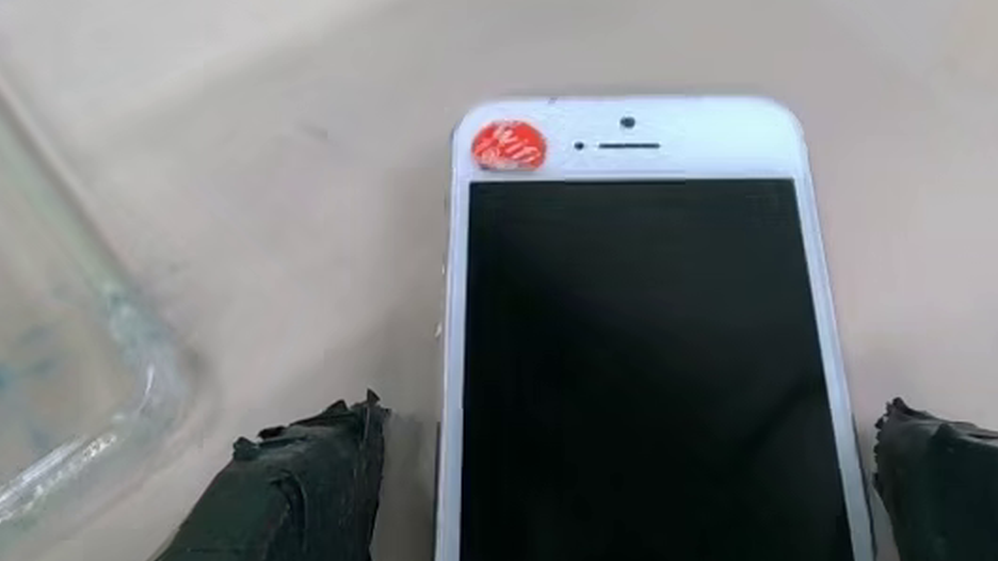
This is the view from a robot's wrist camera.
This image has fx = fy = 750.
The little red round sticker: how wide? Report lengths in millimetres. 12
